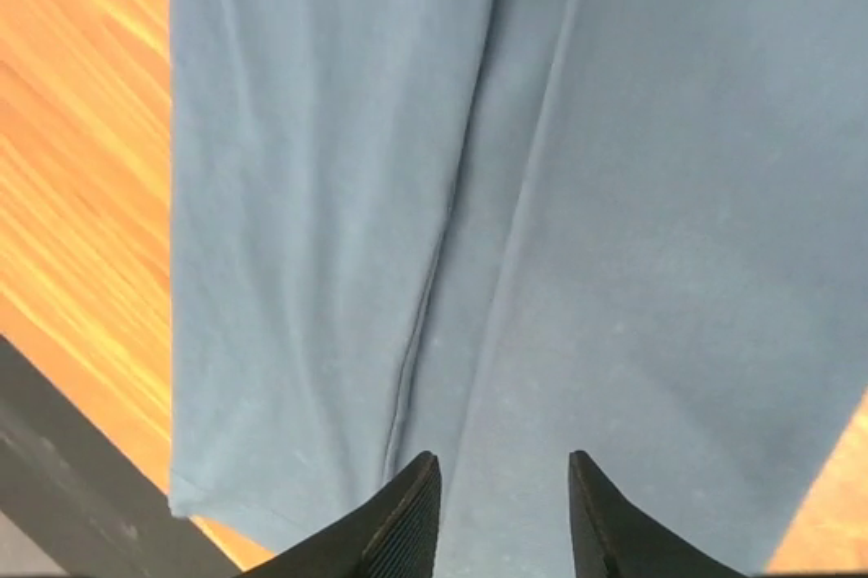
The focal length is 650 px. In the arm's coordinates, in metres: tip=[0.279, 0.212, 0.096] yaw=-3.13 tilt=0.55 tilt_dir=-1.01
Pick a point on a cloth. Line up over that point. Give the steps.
Cloth: at (501, 229)
Going straight down, the gripper lands at: (582, 349)
Error right in the image ≈ -0.028 m
Error up in the image ≈ 0.039 m
Image right, in the arm's axes = (cos(yaw), sin(yaw)) = (cos(-3.13), sin(-3.13)) = (-1.000, -0.012)
Image up, in the arm's axes = (-sin(yaw), cos(yaw)) = (0.012, -1.000)
Move = error right · image right + error up · image up = -0.028 · (-1.000, -0.012) + 0.039 · (0.012, -1.000) = (0.028, -0.039) m
New position = tip + move = (0.279, 0.212) + (0.028, -0.039) = (0.307, 0.173) m
Length of the move = √(0.028² + (-0.039)²) = 0.048 m
Lined up already (within 0.02 m)? 0.048 ≥ 0.02, so no
